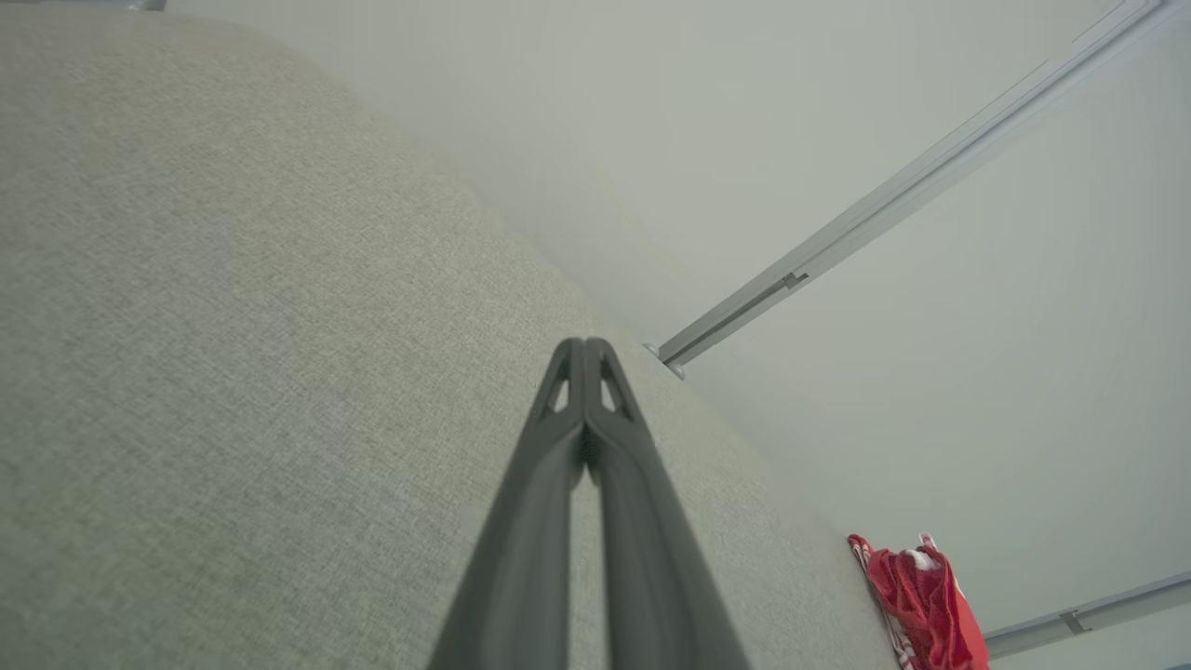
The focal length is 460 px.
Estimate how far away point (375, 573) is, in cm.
17.0
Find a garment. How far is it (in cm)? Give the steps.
Location: (922, 600)
Endpoints: (885, 617), (958, 586)
Span in the image = √((958 − 885)² + (617 − 586)²) = 79 px
Actual span ≈ 7.8 cm
Depth = focal length × actual span ÷ span in the image = 460 × 7.8 ÷ 79 = 45.4 cm
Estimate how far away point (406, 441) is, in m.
0.210
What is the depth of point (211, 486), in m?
0.151
